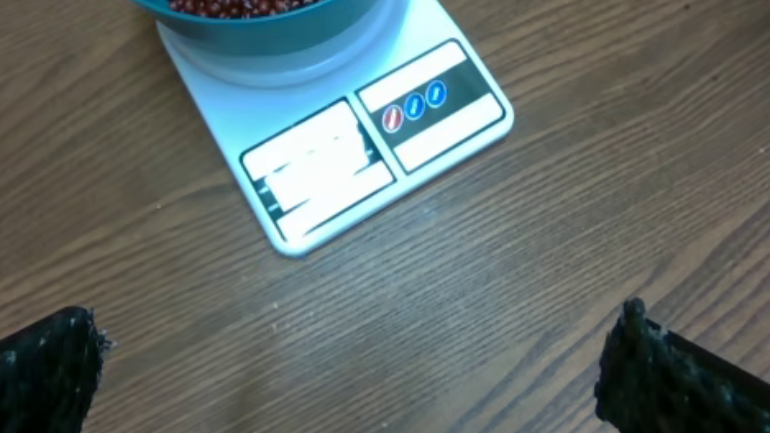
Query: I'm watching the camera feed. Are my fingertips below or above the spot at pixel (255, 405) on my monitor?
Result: above
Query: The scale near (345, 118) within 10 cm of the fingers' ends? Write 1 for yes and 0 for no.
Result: 0
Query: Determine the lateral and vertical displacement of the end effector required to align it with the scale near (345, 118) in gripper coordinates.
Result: 0.8 cm left; 4.2 cm down
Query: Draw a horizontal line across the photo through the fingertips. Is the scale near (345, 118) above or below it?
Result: above
